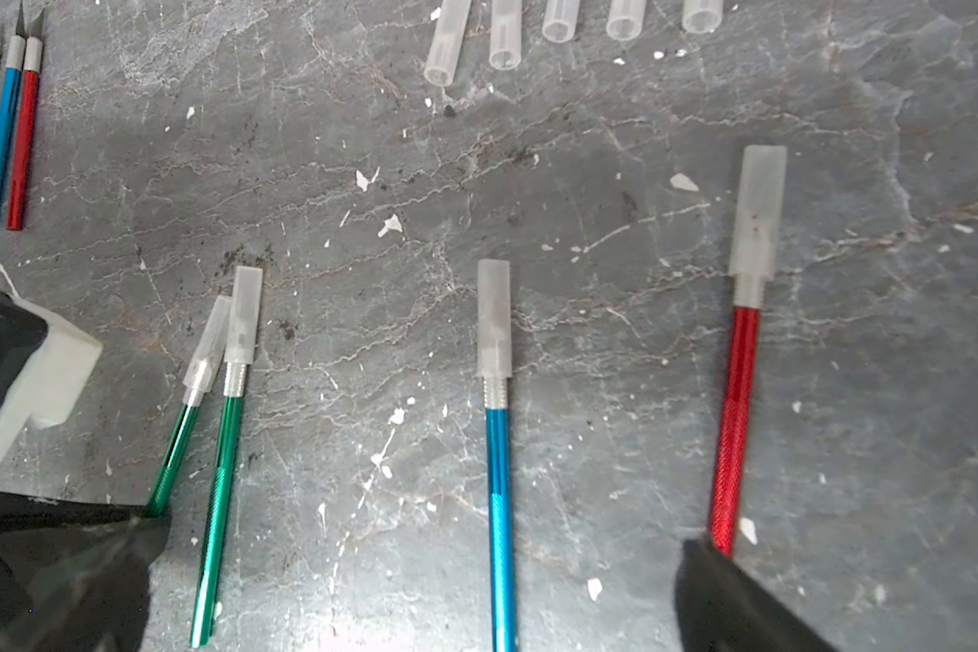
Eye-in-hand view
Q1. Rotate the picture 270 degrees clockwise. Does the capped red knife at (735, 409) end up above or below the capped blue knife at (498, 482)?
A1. above

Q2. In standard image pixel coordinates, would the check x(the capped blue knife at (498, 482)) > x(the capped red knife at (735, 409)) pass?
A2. no

